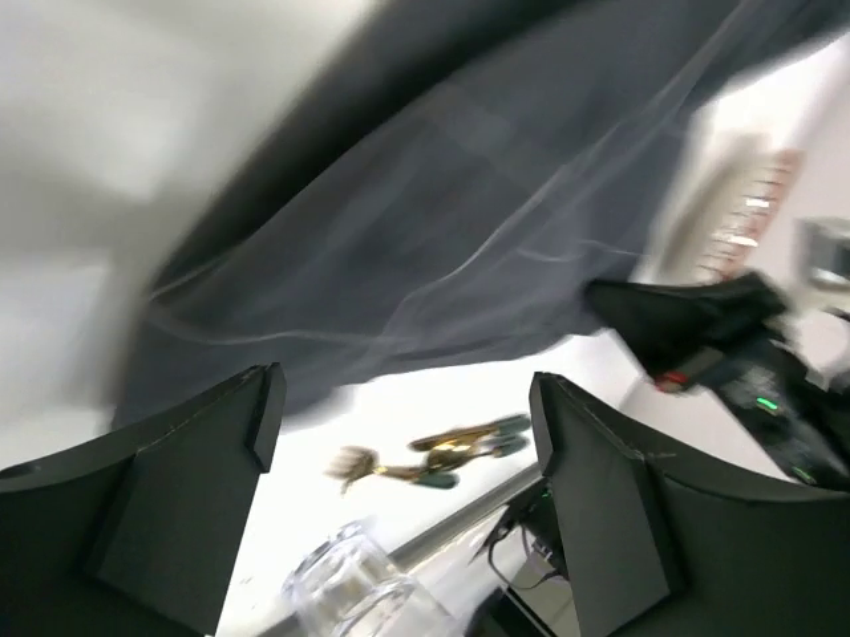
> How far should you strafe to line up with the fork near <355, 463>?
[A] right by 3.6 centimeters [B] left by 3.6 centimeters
[B]
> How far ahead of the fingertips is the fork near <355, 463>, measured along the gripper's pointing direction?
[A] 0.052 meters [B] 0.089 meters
[A]
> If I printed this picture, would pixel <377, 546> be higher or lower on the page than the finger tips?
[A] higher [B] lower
[B]
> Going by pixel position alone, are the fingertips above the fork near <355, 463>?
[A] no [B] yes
[B]
